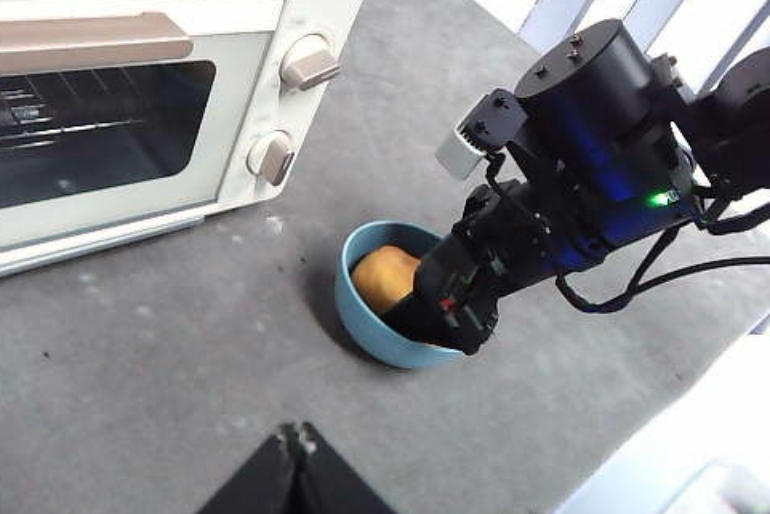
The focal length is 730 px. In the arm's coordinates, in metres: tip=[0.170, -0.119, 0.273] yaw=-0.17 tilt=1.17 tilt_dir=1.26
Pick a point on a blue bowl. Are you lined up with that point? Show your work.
Blue bowl: pixel (370, 337)
Going straight down, the gripper lands: below the picture
Offset right in the picture: about 0.127 m
Offset up in the picture: about 0.268 m
Picture right, in the arm's axes = (cos(yaw), sin(yaw)) = (cos(-0.17), sin(-0.17)) = (0.986, -0.169)
Picture up, in the arm's axes = (-sin(yaw), cos(yaw)) = (0.169, 0.986)
Move = offset right * picture right + offset up * picture up = 0.127 * (0.986, -0.169) + 0.268 * (0.169, 0.986) = (0.171, 0.243) m
New position = tip + move = (0.170, -0.119) + (0.171, 0.243) = (0.341, 0.124) m
Distance to move = sqrt(0.171^2 + 0.243^2) = 0.297 m
Lined up (within 0.02 m)? 0.297 >= 0.02, so no
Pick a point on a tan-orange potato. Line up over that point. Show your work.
Tan-orange potato: pixel (383, 276)
Going straight down, the gripper lands: below the picture
Offset right in the picture: about 0.131 m
Offset up in the picture: about 0.307 m
Picture right, in the arm's axes = (cos(yaw), sin(yaw)) = (cos(-0.17), sin(-0.17)) = (0.986, -0.169)
Picture up, in the arm's axes = (-sin(yaw), cos(yaw)) = (0.169, 0.986)
Move = offset right * picture right + offset up * picture up = 0.131 * (0.986, -0.169) + 0.307 * (0.169, 0.986) = (0.181, 0.281) m
New position = tip + move = (0.170, -0.119) + (0.181, 0.281) = (0.351, 0.162) m
Distance to move = sqrt(0.181^2 + 0.281^2) = 0.334 m
Lined up before the move (within 0.02 m)? 0.334 >= 0.02, so no
